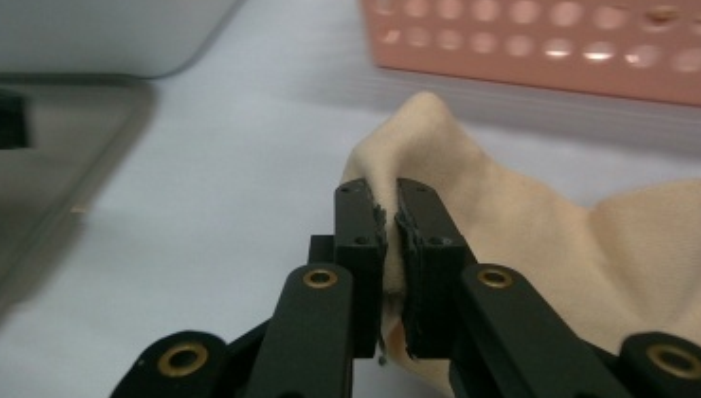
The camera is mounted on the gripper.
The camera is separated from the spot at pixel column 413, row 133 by 4.9 inches.
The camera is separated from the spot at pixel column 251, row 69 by 9.4 inches.
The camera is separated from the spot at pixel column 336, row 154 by 7.3 inches.
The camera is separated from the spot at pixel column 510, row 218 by 5.3 inches.
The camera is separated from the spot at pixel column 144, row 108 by 9.0 inches.
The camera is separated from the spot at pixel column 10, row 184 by 8.2 inches.
